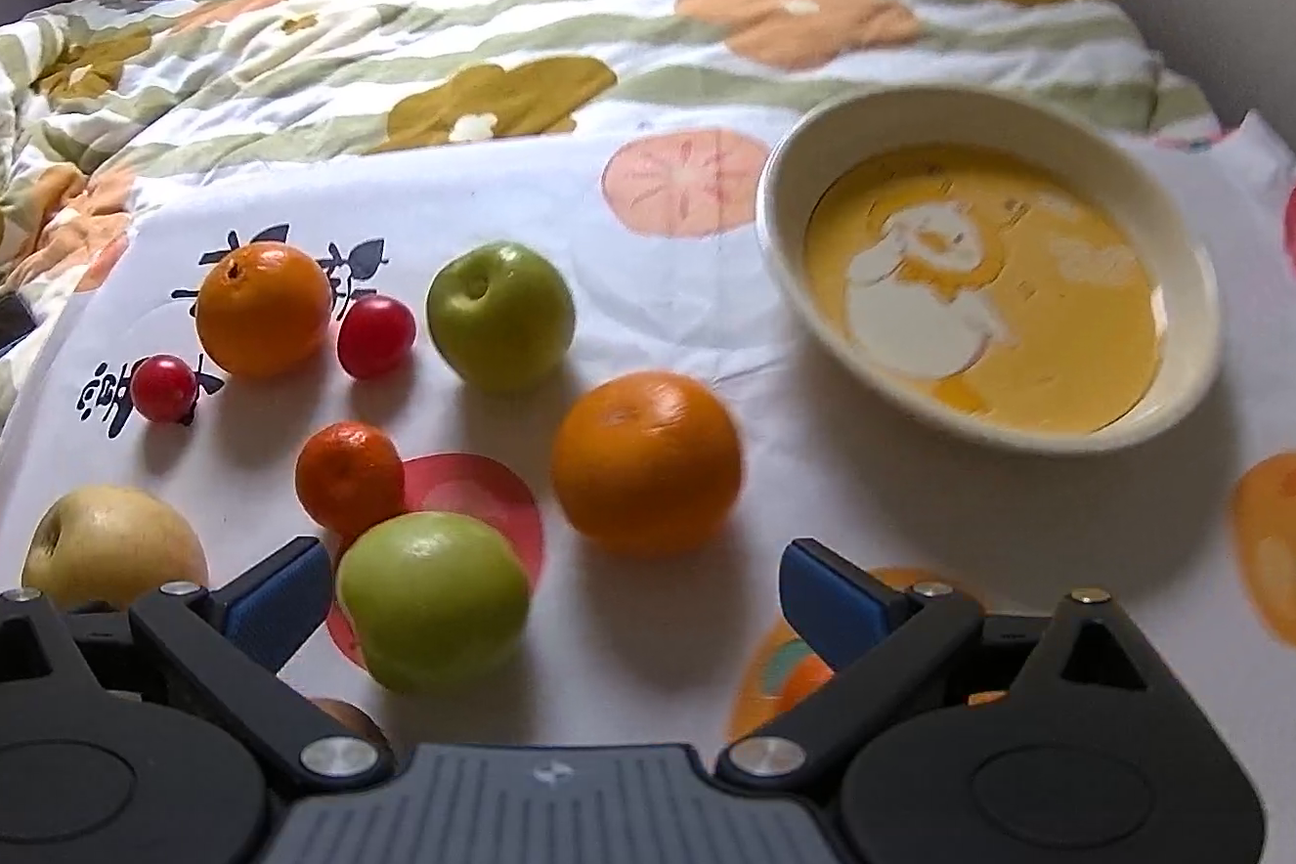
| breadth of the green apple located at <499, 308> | 2.0 inches |
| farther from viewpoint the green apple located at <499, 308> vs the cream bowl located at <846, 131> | The cream bowl |
